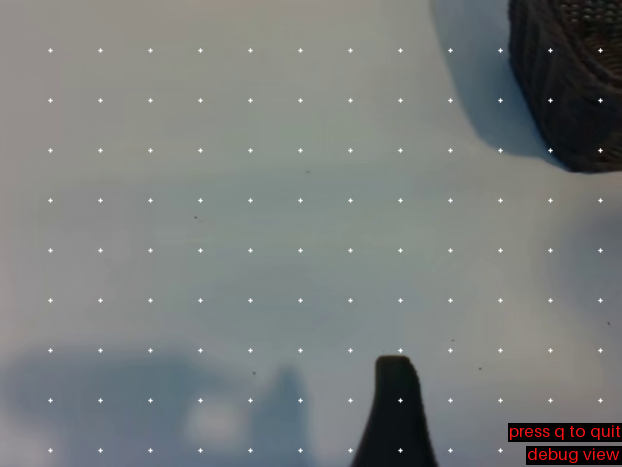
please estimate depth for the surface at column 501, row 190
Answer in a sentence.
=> The image puts the surface at column 501, row 190 at a depth of 0.263 m.
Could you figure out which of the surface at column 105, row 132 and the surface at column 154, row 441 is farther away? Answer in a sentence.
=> Between the surface at column 105, row 132 and the surface at column 154, row 441, the more distant from the lens is the surface at column 105, row 132.
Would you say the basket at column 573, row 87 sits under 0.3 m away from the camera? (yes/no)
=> yes
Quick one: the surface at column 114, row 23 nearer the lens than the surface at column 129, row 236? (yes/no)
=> no
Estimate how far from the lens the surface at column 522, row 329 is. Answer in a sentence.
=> From where the picture was taken, the surface at column 522, row 329 is about 0.226 m away.
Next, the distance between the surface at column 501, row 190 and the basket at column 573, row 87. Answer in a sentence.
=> Going straight from the surface at column 501, row 190 to the basket at column 573, row 87 covers 0.058 m.
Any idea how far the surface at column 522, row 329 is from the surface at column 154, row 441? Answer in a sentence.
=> As the crow flies, the surface at column 522, row 329 to the surface at column 154, row 441 is 0.163 m.
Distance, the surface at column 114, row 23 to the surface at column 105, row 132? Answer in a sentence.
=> Going straight from the surface at column 114, row 23 to the surface at column 105, row 132 covers 0.088 m.
